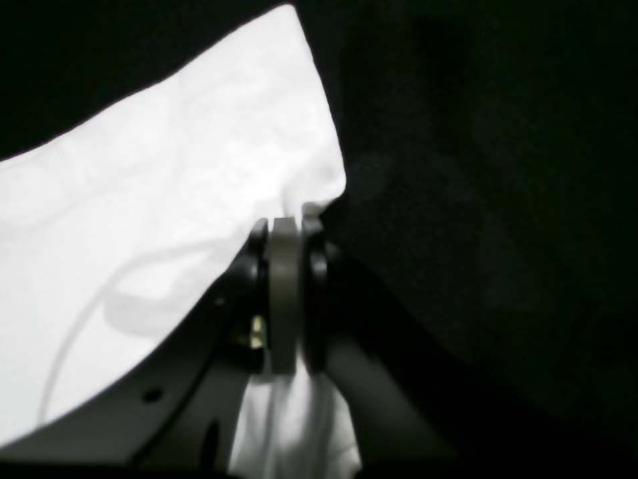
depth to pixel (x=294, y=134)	110 millimeters
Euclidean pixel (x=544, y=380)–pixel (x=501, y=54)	96 millimeters
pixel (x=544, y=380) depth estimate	113 millimeters
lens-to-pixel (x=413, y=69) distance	109 millimeters
